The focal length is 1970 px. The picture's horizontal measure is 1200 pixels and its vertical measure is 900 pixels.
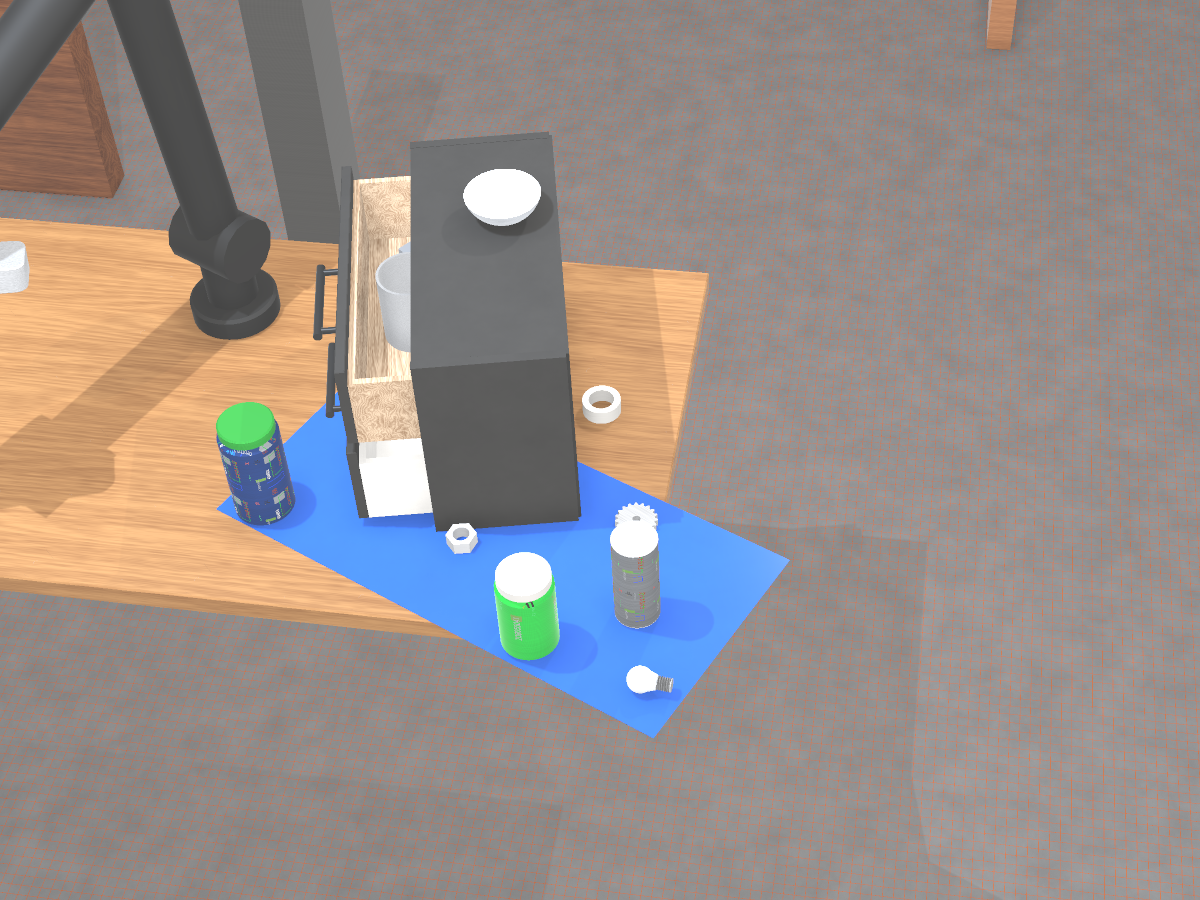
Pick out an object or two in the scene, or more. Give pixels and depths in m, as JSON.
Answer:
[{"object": "bulb", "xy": [647, 680], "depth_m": 2.164}]

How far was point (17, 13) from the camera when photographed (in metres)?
2.100

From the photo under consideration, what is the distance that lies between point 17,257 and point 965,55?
2.620 meters

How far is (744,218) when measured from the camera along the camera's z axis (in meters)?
3.931

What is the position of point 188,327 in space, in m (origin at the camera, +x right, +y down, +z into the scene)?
(-0.547, -0.163, 2.621)

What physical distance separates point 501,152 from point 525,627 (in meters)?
0.609

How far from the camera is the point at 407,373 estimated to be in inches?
91.94

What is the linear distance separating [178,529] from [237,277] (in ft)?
1.159

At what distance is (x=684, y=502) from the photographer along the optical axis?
11.234 feet

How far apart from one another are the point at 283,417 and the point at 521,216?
441 millimetres

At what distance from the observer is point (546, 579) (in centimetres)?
214.5

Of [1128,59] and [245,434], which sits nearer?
[245,434]

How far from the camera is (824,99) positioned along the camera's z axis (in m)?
4.183

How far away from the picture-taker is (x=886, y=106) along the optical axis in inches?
163.67

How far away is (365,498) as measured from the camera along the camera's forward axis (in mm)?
2336

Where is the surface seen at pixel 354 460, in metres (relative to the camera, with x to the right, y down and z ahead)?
(-0.284, 0.012, 2.284)

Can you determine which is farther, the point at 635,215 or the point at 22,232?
the point at 635,215

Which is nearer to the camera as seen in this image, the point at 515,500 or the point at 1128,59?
the point at 515,500
